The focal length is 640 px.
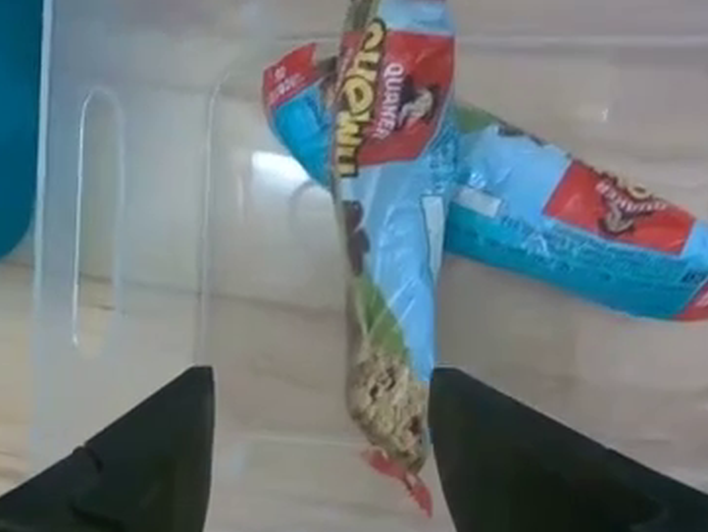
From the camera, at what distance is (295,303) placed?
193 mm

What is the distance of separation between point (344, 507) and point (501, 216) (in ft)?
0.32

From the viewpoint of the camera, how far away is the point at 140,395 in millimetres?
195

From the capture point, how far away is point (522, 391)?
18.9cm

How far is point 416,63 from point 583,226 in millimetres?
62

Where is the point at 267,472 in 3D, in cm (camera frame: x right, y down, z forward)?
(-2.7, 6.3, 19.2)

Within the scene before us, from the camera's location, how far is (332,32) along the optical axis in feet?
0.63

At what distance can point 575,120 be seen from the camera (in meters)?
0.19

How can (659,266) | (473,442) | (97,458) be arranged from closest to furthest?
1. (97,458)
2. (473,442)
3. (659,266)

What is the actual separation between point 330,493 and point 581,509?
5.31 inches

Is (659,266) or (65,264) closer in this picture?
(659,266)

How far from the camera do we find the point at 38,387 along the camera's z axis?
196 mm

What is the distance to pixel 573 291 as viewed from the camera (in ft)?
0.57

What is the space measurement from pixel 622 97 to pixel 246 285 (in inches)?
4.67

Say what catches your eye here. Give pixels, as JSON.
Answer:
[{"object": "clear bin", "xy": [124, 220]}]

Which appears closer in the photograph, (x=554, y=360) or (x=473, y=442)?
(x=473, y=442)

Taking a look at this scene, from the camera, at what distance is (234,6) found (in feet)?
0.64

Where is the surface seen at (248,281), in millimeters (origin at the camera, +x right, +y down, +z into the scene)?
(-33, 5, 193)
